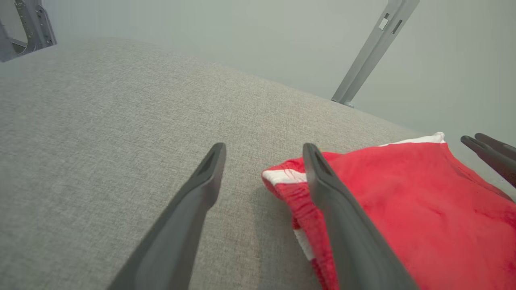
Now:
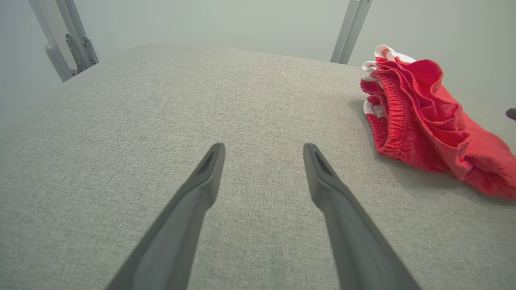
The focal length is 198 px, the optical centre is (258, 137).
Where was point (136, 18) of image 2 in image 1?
out of view
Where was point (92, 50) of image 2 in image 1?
[48, 24]
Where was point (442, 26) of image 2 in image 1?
[465, 77]
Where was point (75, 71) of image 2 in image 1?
[22, 43]
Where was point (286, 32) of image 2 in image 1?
[292, 48]
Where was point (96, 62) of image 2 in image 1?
[52, 40]
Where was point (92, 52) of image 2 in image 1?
[47, 27]
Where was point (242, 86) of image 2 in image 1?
hidden
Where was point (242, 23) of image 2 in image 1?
[242, 27]
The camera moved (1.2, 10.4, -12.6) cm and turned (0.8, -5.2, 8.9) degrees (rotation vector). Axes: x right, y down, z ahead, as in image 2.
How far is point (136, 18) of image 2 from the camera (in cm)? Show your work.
In image 1: out of view, so can't triangulate
Depth by eye ~ 70.4 cm
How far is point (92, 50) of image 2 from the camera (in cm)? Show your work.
In image 1: (48, 24)
Lens distortion: too large to triangulate
Depth by eye ~ 79.5 cm
